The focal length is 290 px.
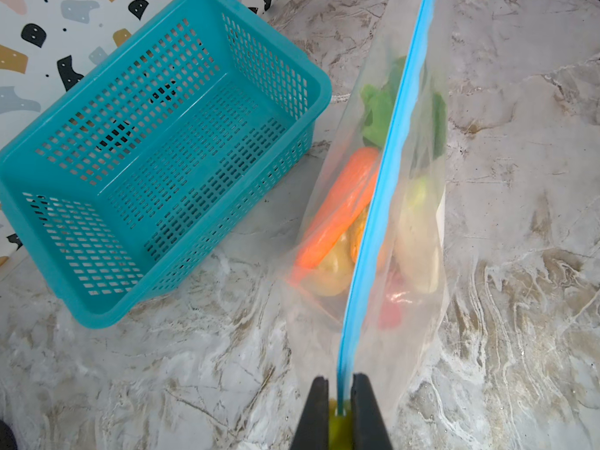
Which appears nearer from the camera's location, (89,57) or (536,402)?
(536,402)

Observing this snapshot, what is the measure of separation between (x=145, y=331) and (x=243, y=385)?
14.9 centimetres

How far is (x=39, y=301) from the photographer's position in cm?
46.2

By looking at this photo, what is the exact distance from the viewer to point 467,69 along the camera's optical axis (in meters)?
0.41

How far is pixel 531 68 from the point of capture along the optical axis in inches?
15.23

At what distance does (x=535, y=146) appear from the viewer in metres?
0.36

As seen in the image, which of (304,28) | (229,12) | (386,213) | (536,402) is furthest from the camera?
(304,28)

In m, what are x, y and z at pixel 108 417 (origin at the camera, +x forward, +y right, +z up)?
(0.394, -0.230, -0.220)

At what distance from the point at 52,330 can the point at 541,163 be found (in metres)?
0.69

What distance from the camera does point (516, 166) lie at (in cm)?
35.6

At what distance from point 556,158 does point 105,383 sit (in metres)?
0.64

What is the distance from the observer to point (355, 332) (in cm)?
9.6

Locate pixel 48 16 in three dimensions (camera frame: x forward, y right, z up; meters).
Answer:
(0.381, -0.282, 0.223)

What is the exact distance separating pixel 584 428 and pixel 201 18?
0.66 m

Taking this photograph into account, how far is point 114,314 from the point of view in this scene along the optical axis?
0.31 meters

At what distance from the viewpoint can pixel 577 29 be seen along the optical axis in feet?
1.26

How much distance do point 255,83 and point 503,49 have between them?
1.224 feet

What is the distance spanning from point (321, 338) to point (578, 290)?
0.31 m

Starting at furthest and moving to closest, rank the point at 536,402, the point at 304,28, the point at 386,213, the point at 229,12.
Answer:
1. the point at 304,28
2. the point at 229,12
3. the point at 536,402
4. the point at 386,213

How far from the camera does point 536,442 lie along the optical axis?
27.9cm

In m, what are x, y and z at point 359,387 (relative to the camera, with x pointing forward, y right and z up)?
(0.083, 0.018, -0.044)

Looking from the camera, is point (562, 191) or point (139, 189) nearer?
point (562, 191)

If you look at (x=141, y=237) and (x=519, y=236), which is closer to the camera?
(x=519, y=236)
